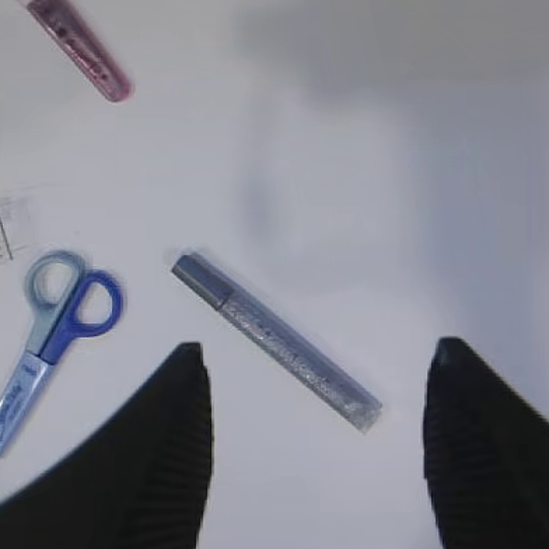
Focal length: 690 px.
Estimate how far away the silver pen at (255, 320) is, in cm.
35.0
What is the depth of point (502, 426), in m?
0.09
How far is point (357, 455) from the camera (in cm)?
35.8
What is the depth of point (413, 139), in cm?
34.6
